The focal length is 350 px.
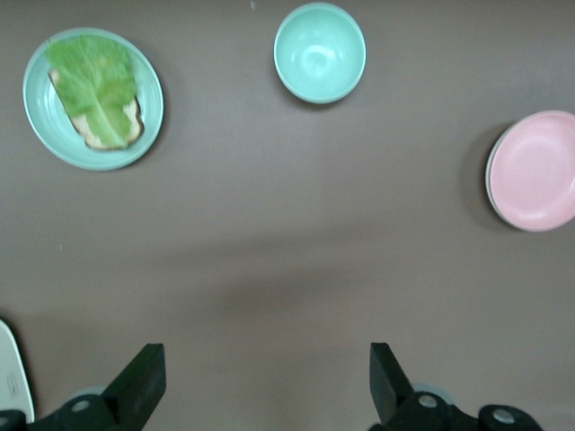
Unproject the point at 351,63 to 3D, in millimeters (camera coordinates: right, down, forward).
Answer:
(94, -238, 528)

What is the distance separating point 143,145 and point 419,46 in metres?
0.470

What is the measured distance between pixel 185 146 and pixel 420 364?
0.569 meters

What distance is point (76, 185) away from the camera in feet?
1.820

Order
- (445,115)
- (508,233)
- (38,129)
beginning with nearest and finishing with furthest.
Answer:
(38,129) < (445,115) < (508,233)

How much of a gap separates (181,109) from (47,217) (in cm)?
28.1

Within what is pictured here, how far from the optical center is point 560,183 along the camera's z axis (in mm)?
606

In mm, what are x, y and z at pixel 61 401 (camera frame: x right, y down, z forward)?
(-400, 320, 604)

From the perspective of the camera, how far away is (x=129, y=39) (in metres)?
0.530

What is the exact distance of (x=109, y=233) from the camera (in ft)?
1.867

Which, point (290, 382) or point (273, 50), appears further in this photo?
point (290, 382)

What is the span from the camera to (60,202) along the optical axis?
556 millimetres

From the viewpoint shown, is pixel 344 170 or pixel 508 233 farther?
pixel 508 233

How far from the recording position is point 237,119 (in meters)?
0.558

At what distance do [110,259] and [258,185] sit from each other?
0.898 ft

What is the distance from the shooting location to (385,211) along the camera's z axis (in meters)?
0.598

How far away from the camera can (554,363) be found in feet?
2.180
